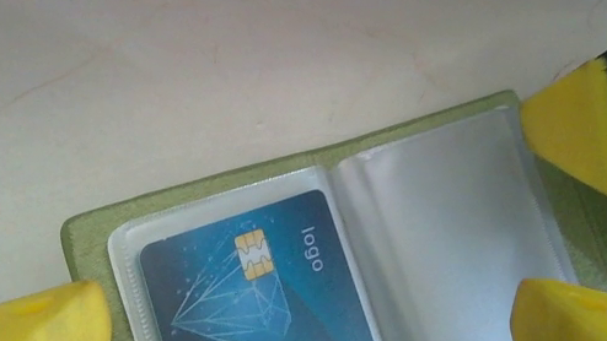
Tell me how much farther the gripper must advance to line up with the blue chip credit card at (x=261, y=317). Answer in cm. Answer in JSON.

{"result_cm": 2.5}

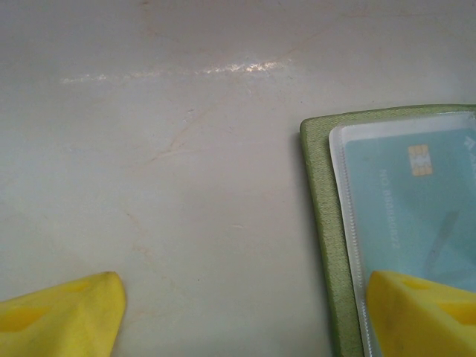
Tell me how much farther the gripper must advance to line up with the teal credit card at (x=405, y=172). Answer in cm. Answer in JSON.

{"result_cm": 2.4}

